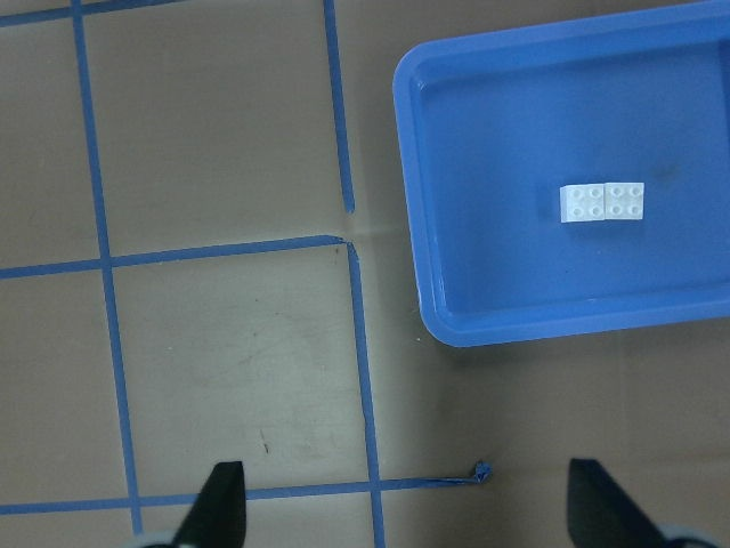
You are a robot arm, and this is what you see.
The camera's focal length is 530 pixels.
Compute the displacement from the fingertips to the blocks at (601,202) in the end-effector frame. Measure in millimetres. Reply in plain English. Along the gripper's own axes, the blocks at (601,202) are offset from the fingertips by 192 mm right, 89 mm up and 311 mm forward.
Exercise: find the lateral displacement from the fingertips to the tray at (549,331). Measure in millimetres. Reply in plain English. The lateral offset of the tray at (549,331) from the gripper fingertips is 145 mm right.
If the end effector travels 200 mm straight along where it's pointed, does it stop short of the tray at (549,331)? Yep.
